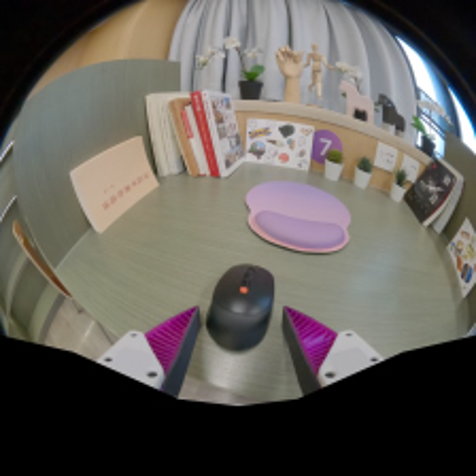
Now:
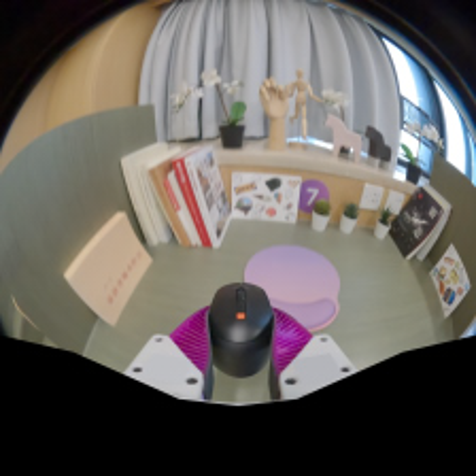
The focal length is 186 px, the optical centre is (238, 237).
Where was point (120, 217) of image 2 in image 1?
[135, 139]
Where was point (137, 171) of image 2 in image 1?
[158, 104]
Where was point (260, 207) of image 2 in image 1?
[273, 152]
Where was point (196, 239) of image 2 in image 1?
[205, 167]
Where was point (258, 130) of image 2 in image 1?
[277, 95]
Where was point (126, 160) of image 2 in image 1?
[150, 97]
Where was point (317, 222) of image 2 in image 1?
[330, 171]
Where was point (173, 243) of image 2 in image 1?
[183, 174]
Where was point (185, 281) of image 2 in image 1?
[186, 198]
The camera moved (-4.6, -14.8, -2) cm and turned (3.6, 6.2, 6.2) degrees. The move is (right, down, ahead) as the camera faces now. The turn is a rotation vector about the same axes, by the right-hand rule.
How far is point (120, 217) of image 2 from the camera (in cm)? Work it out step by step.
Same point in image 1: (135, 139)
Lens distortion: too large to triangulate
Depth: about 36.6 cm
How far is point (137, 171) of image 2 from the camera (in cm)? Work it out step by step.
Same point in image 1: (158, 104)
Lens distortion: too large to triangulate
Depth: about 38.6 cm
